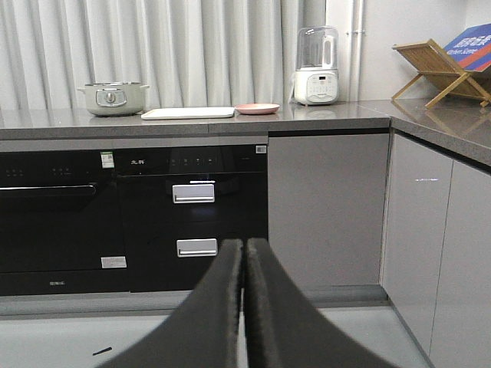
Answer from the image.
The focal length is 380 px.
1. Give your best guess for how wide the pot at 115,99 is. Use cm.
13.9 cm
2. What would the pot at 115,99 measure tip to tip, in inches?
9.5 in
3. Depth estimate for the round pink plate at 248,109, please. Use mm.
1577 mm
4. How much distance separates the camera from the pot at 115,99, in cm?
160.9 cm
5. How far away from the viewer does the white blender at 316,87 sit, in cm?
170.1 cm
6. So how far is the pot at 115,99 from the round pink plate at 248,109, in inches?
22.2 in
